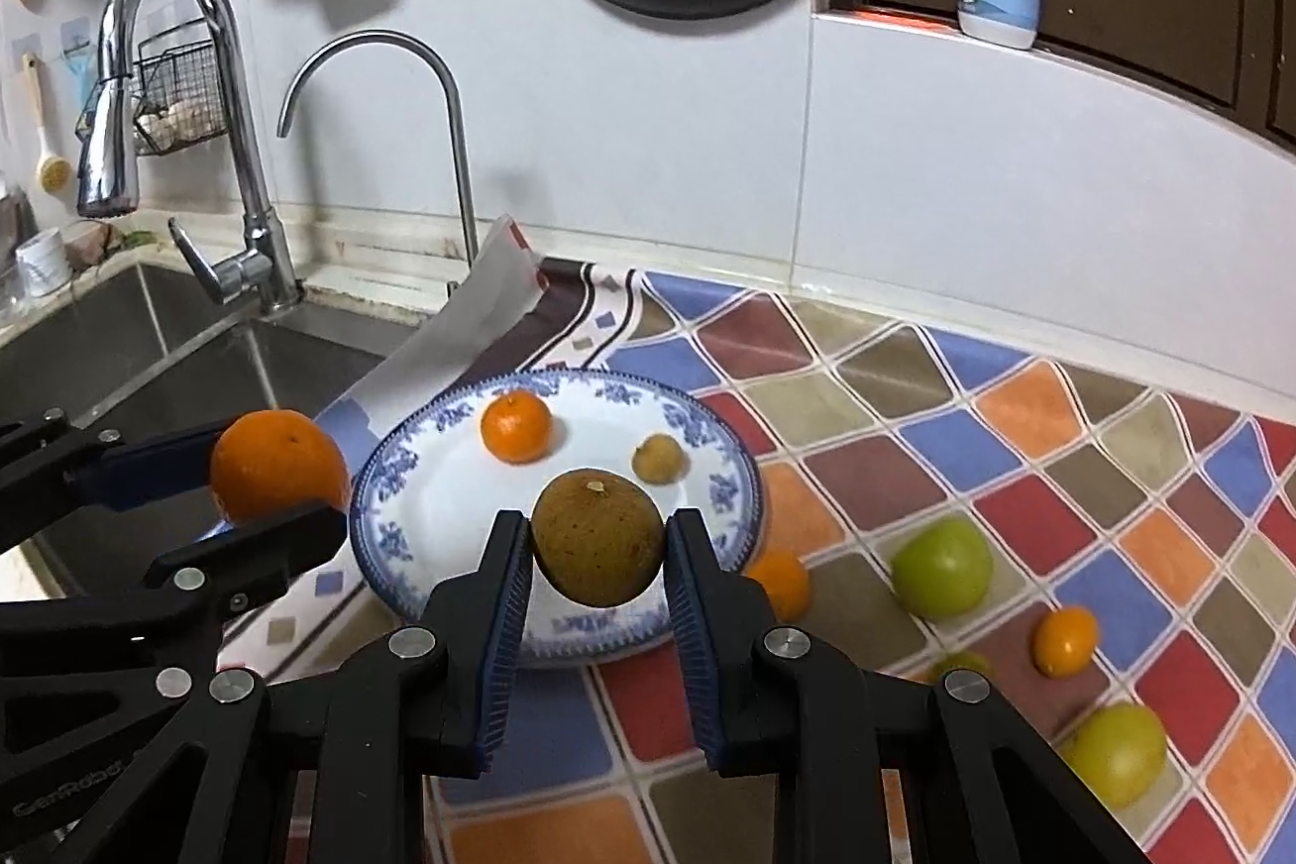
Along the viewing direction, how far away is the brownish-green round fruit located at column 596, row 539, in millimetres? Somewhere near 111 millimetres.
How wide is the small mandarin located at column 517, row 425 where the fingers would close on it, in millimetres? It measures about 43 millimetres.
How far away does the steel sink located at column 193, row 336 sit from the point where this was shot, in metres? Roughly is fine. Depth: 0.55 metres.
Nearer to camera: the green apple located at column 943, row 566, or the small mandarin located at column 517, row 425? That's the green apple.
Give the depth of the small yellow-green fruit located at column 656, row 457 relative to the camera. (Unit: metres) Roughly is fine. Somewhere near 0.33 metres.
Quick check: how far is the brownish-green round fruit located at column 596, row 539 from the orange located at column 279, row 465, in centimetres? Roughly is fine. I'd say 9 centimetres.
